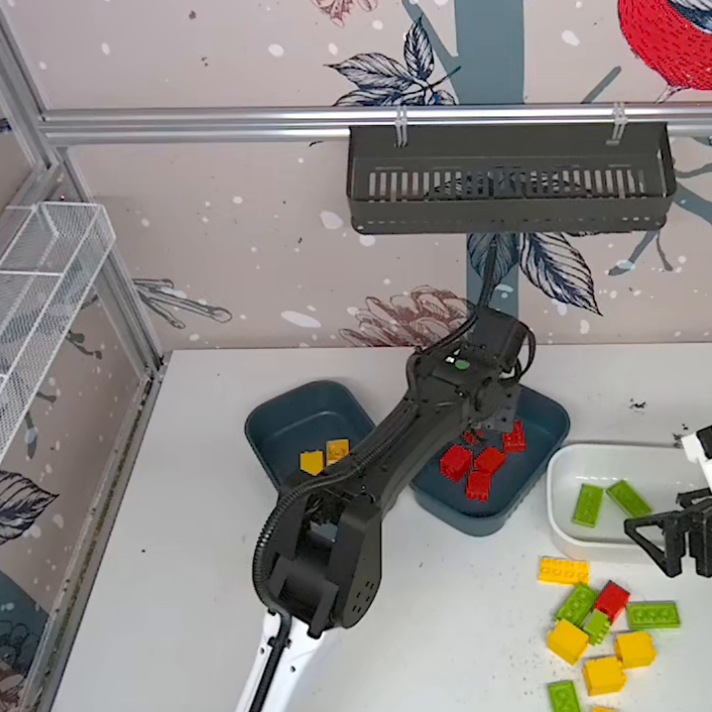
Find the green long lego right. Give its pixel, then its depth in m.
(644, 616), 0.935 m
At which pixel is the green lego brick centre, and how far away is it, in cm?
(576, 607), 94.1 cm
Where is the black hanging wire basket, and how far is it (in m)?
(617, 174), 0.974 m
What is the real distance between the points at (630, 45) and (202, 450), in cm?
82.2
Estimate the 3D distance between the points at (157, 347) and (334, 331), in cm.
31.3
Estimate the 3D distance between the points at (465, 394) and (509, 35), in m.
0.490
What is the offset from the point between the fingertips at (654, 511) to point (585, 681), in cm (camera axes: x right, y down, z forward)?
-6.8, 20.9, 5.3
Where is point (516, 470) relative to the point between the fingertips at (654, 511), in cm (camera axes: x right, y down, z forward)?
-13.8, -3.1, 21.0
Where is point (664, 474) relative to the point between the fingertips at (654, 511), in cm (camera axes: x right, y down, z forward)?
7.9, -2.2, 24.5
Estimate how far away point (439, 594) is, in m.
0.971
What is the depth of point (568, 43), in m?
0.926
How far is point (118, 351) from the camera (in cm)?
121.8
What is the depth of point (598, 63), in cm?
94.1
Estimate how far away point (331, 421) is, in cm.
114.5
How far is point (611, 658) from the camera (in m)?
0.883
